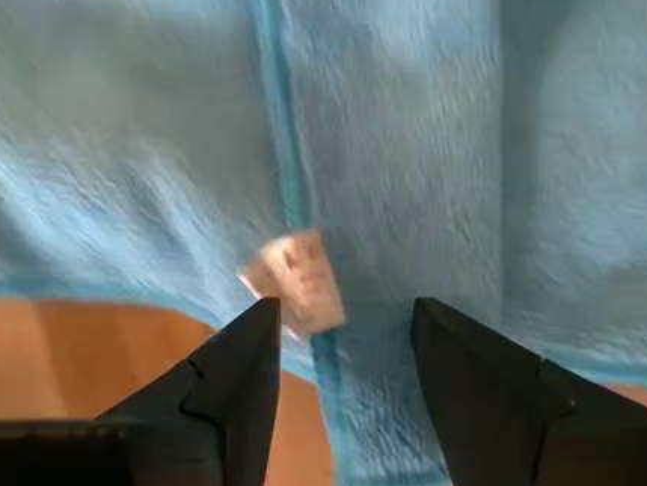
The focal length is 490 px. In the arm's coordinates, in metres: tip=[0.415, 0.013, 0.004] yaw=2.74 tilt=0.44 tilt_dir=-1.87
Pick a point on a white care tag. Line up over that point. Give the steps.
White care tag: pixel (287, 275)
Where the gripper would land: (353, 318)
Gap right in the image ≈ -0.016 m
Gap up in the image ≈ 0.010 m
Image right, in the arm's axes = (cos(yaw), sin(yaw)) = (cos(2.74), sin(2.74)) = (-0.920, 0.391)
Image up, in the arm's axes = (-sin(yaw), cos(yaw)) = (-0.391, -0.920)
Move = gap right × image right + gap up × image up = -0.016 × (-0.920, 0.391) + 0.010 × (-0.391, -0.920) = (0.011, -0.015) m
New position = tip + move = (0.415, 0.013) + (0.011, -0.015) = (0.426, -0.002) m
Distance to move = √(0.011² + (-0.015)²) = 0.019 m
Already lined up (within 0.02 m)? 0.019 < 0.02, so yes
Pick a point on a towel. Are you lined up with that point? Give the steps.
Towel: pixel (196, 106)
Where the gripper would land: (353, 318)
Gap right in the image ≈ -0.041 m
Gap up in the image ≈ 0.055 m
Image right, in the arm's axes = (cos(yaw), sin(yaw)) = (cos(2.74), sin(2.74)) = (-0.920, 0.391)
Image up, in the arm's axes = (-sin(yaw), cos(yaw)) = (-0.391, -0.920)
Move = gap right × image right + gap up × image up = -0.041 × (-0.920, 0.391) + 0.055 × (-0.391, -0.920) = (0.016, -0.067) m
New position = tip + move = (0.415, 0.013) + (0.016, -0.067) = (0.431, -0.054) m
Distance to move = √(0.016² + (-0.067)²) = 0.069 m
Lined up (within 0.02 m)? 0.069 ≥ 0.02, so no
